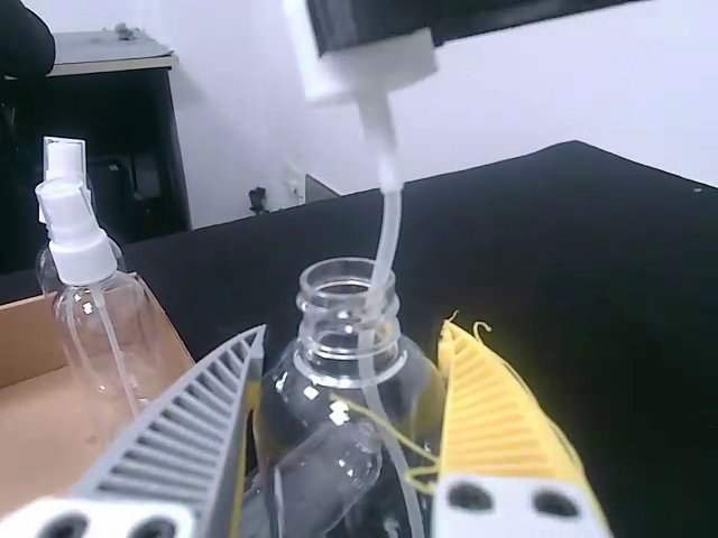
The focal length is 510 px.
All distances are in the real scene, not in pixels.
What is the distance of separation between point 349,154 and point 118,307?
1.117 m

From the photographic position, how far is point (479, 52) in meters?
0.883

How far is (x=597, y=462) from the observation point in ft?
0.935

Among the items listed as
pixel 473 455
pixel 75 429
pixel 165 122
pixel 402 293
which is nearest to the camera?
pixel 473 455

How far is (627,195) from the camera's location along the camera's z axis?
66.7 cm

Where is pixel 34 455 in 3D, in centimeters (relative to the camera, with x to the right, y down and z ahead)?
(-17.3, 10.7, 28.3)

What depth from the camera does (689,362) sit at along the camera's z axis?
0.366 metres

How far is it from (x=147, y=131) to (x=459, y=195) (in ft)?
3.400

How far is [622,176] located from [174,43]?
4.113 feet

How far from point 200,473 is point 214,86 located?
63.04 inches

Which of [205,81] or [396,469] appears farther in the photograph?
[205,81]

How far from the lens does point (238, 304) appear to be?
16.93 inches

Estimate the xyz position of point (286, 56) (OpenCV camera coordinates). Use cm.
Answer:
(-16.1, -56.4, 140.1)

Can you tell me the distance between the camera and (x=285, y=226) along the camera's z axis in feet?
1.888

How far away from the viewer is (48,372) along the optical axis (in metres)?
0.341

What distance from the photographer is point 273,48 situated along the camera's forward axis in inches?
56.82

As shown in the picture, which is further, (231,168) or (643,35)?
(231,168)
